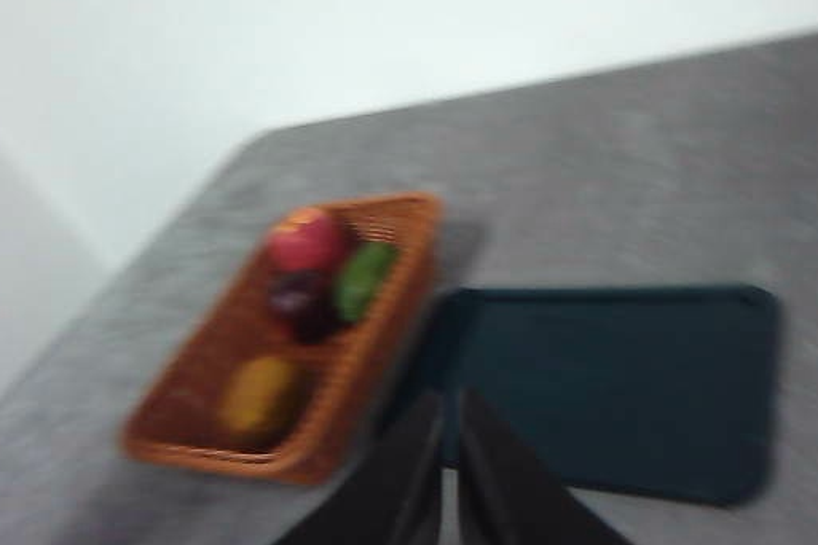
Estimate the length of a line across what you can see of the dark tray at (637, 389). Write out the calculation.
True size ≈ 26.4 cm
Edges: (405, 372), (771, 397)
Size in the image = √((771 − 405)² + (397 − 372)²) = 367 px
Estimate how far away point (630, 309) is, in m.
0.526
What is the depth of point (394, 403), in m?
0.548
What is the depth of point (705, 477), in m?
0.403
